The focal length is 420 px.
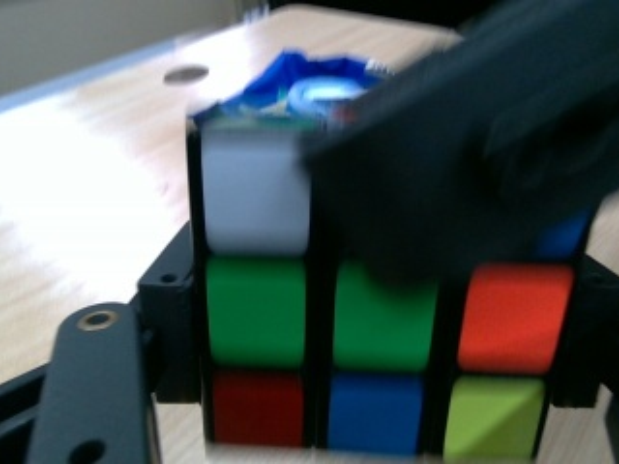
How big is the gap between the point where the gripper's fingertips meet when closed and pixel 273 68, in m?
0.253

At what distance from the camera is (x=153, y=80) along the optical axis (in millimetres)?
445

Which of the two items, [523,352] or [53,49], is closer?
[523,352]

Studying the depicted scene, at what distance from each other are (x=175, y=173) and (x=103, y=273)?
9.9 cm

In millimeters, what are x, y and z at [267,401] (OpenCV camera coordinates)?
(-7, 29, 73)

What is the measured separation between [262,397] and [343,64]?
0.981 feet

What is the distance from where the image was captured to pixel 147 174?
0.307 metres

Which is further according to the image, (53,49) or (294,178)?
(53,49)

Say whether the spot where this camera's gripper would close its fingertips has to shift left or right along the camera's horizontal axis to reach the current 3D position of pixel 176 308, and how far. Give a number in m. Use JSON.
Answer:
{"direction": "left", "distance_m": 0.034}

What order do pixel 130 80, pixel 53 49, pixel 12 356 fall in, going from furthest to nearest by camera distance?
pixel 53 49 → pixel 130 80 → pixel 12 356

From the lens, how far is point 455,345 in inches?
2.67

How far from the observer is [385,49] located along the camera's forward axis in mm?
454

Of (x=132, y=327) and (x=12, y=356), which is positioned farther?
(x=12, y=356)

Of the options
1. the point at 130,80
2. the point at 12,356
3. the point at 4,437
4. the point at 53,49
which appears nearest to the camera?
the point at 4,437

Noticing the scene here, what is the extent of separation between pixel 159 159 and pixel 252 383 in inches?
11.12

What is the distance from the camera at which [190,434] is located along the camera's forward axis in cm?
16.4

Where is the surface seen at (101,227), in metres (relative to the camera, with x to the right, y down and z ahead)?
(-0.131, -0.003, 0.266)

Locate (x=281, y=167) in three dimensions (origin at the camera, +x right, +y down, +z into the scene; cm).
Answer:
(-0.5, -1.1, 6.9)

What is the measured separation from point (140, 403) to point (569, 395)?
0.073m

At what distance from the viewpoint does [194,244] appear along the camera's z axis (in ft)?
0.225

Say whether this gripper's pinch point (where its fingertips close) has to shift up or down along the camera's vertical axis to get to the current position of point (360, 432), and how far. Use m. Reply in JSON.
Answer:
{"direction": "down", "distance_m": 0.038}

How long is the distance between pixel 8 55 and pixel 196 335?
62.35 inches

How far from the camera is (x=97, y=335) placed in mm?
68

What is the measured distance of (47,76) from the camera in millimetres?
1357

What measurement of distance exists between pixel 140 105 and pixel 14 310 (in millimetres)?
242

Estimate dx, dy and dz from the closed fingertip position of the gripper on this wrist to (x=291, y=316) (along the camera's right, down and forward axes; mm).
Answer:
(-14, 12, -44)

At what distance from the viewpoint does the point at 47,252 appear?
252mm
